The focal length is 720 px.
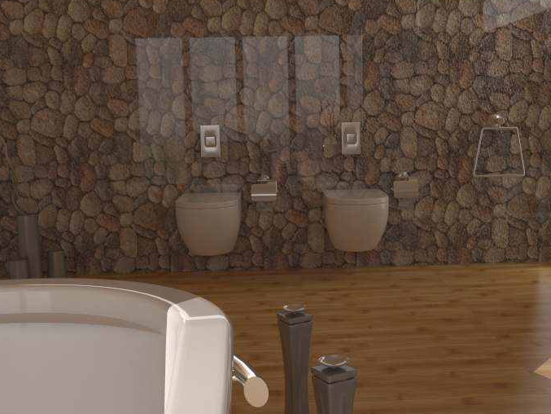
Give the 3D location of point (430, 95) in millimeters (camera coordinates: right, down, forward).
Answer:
(970, -697, 4492)

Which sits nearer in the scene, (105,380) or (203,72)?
(105,380)

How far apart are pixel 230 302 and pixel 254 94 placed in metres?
1.36

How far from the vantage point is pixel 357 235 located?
4.18 metres

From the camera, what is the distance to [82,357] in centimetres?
145

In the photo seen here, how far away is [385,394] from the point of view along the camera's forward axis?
103 inches

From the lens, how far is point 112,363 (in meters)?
1.42

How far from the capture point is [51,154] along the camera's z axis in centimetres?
456

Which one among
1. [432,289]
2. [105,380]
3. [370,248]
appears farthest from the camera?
[370,248]

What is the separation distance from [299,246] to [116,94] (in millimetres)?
1476

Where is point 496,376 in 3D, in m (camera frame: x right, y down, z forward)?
(0.85, 0.65, 2.73)

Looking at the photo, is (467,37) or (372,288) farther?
(467,37)

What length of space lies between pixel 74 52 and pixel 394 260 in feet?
7.80

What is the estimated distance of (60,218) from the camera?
15.1ft

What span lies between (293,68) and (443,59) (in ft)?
3.08

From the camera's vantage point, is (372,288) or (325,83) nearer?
(372,288)

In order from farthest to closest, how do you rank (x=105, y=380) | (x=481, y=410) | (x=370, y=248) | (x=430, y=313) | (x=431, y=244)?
1. (x=431, y=244)
2. (x=370, y=248)
3. (x=430, y=313)
4. (x=481, y=410)
5. (x=105, y=380)

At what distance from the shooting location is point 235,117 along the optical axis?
452 cm

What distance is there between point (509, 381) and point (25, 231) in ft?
9.23

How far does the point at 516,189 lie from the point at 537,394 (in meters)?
2.25

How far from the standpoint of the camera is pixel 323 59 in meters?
4.46

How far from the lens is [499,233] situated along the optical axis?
4.61 m

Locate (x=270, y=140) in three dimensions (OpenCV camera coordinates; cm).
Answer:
(-3, -42, 454)
